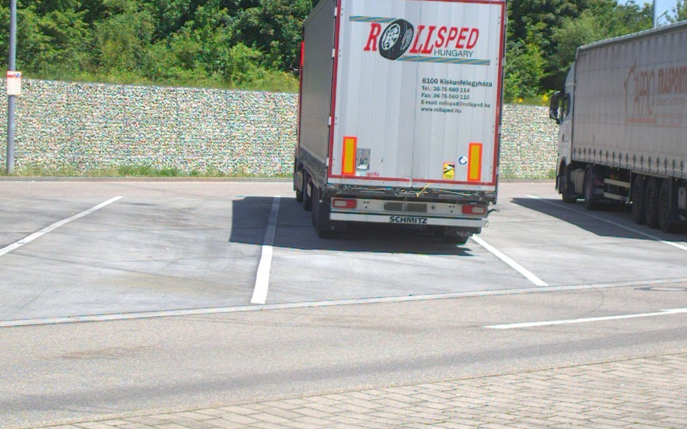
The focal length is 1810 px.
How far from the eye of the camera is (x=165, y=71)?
5558cm

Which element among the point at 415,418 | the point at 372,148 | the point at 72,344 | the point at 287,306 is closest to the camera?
the point at 415,418

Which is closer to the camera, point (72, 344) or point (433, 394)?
point (433, 394)

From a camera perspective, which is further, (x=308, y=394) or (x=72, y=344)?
(x=72, y=344)

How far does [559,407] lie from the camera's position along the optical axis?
1031cm

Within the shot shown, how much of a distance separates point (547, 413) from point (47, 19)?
4333 cm

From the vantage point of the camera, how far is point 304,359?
44.4 feet

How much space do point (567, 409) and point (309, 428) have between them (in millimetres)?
1712

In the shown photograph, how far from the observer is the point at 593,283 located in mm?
23263

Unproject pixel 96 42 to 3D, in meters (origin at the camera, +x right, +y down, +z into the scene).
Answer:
(-7.51, -5.21, 54.94)

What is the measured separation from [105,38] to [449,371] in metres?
41.9

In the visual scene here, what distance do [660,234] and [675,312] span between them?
1560 cm

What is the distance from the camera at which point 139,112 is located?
170 feet

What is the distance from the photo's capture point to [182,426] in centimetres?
911

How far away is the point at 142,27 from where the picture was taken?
55069 mm

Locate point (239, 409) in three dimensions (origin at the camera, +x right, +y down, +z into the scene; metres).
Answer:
(-0.55, 1.03, 9.65)

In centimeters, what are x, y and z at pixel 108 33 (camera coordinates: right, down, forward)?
(-706, -542, 5426)

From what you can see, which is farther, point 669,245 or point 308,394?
point 669,245

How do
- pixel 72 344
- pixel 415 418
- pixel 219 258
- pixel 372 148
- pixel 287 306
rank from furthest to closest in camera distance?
pixel 372 148, pixel 219 258, pixel 287 306, pixel 72 344, pixel 415 418

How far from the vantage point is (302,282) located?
71.1ft

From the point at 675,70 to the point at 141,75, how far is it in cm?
2158

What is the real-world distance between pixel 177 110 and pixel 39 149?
520cm

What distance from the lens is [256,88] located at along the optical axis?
55042 millimetres
